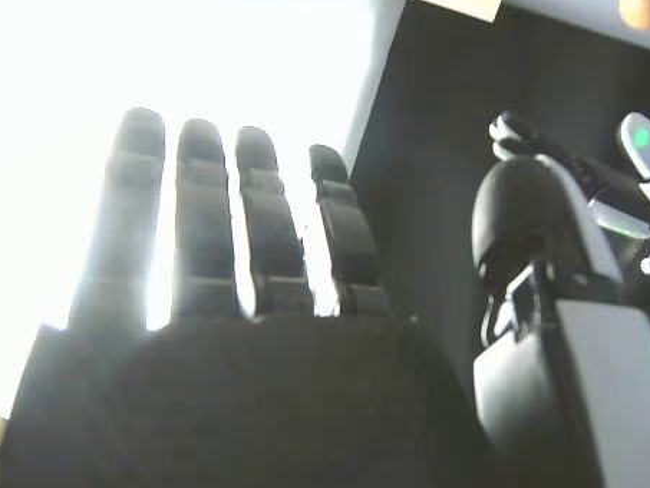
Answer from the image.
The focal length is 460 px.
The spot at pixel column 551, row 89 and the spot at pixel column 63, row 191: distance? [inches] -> 31.9 inches.
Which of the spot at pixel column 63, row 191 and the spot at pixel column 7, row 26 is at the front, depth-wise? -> The spot at pixel column 7, row 26.
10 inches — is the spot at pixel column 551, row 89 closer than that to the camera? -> No.
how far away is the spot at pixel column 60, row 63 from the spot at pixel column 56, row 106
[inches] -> 2.0 inches.
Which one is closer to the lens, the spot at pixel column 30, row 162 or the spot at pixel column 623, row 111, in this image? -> The spot at pixel column 30, row 162.
